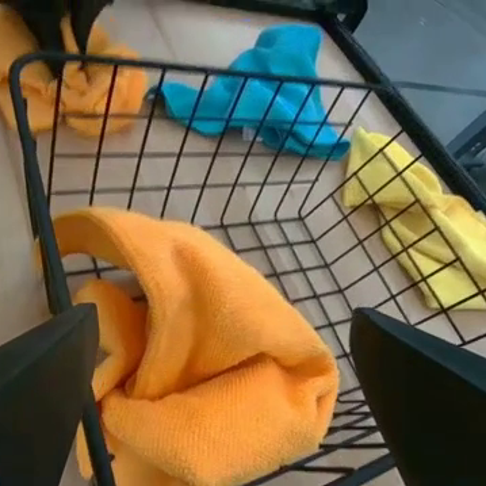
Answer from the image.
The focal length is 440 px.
need to line up on the top teal towel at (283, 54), how much each way
Round it. Answer: right 9 centimeters, up 8 centimeters
How far is the cloth at (485, 252) laterally from where the fingertips are? Round it. Answer: right 26 centimeters
Suppose you drive the end effector forward by 18 centimeters. Would you still come up short of the cloth at (485, 252)? Reply YES or NO. Answer: YES
What's the along-axis gap between the gripper tips and the top teal towel? Round it. Answer: approx. 40 centimeters
